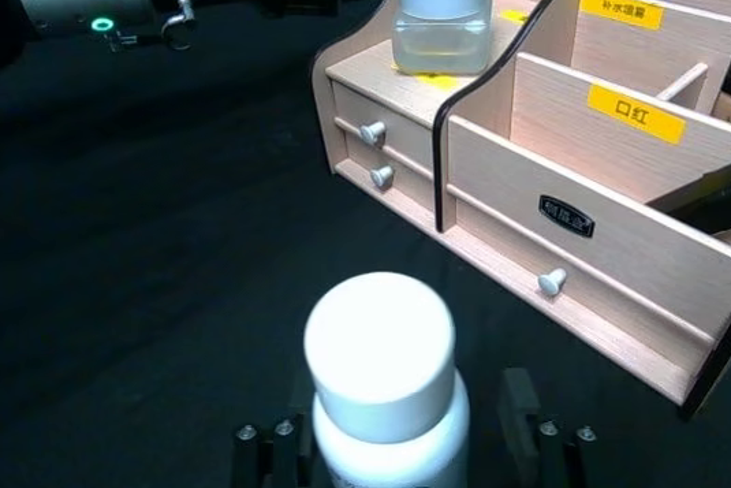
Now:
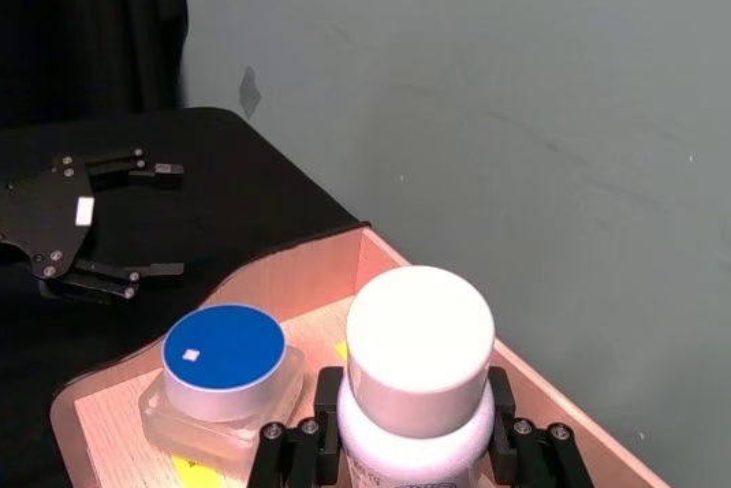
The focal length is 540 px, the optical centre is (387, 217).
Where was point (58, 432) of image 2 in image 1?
[318, 97]
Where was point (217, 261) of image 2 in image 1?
hidden
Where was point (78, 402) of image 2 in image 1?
[329, 69]
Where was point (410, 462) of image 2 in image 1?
moved
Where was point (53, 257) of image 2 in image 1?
out of view
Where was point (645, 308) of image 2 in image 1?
out of view
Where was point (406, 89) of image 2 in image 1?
out of view
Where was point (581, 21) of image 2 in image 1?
out of view
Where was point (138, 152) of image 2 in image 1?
out of view
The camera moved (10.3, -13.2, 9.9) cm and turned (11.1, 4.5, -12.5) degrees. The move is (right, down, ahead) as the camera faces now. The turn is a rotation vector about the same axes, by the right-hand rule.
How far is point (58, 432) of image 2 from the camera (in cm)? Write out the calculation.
Same point in image 1: (318, 97)
Lens distortion: small
With the camera's turn undone = (318, 97) rotated by (-11.1, -4.5, 12.5) degrees = (293, 186)
Parallax in y = 186 − 432 = -246 px
Pixels from centre = 186 − 217 = -31 px
Depth = (focal length × move down − pixels from centre × move ahead) ÷ parallax = (540 × (-13.2) − (-31) × 9.9) ÷ (-246) = (-7128 − (-306.9)) ÷ (-246) = -6821.1 ÷ (-246) = 27.7 cm
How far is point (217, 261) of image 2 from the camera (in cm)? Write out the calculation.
Same point in image 1: hidden, so can't triangulate
Depth by eye ≈ 50.5 cm
